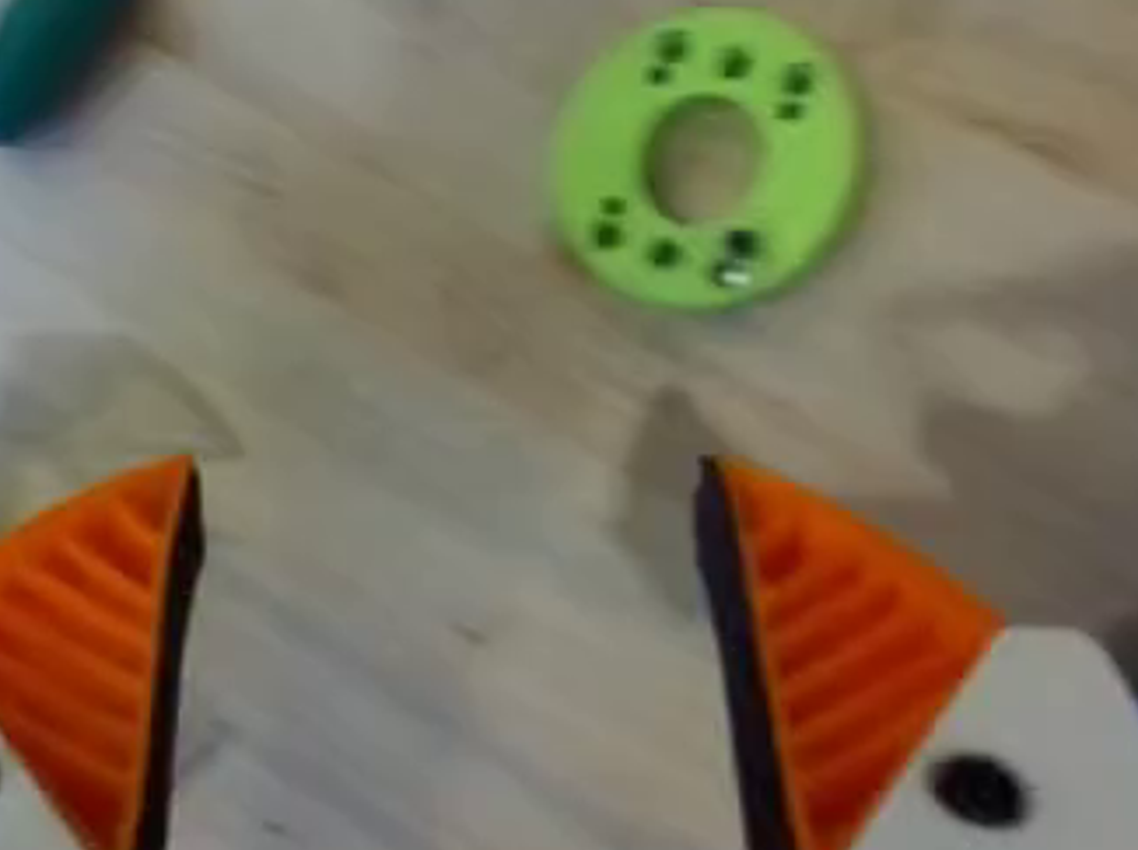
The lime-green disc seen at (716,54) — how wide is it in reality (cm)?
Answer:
8.9 centimetres.
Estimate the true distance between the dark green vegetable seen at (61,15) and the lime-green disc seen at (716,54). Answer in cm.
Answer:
22.5 centimetres.
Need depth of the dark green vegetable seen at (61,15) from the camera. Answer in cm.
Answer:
44.1 centimetres.
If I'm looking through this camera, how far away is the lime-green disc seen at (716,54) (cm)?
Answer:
36.9 centimetres.
